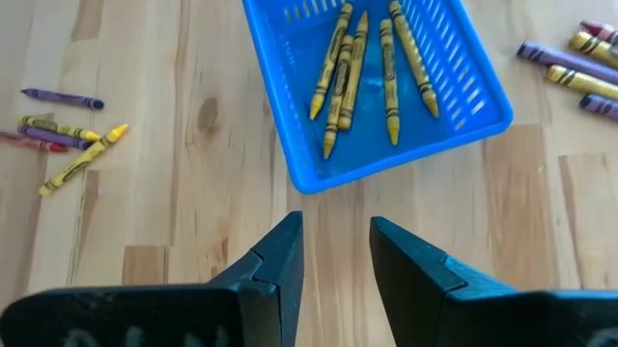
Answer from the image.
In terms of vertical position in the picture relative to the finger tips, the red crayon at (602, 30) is further up.
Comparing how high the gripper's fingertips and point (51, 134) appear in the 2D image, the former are lower.
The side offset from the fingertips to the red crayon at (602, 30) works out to 6.7 in to the right.
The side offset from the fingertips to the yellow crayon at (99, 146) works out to 7.5 in to the left.
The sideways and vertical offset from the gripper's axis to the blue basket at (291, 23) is 1.1 in to the left and 3.1 in up.
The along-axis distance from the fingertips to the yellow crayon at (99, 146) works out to 6.1 in.
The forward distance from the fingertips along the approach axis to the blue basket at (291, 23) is 6.6 in.
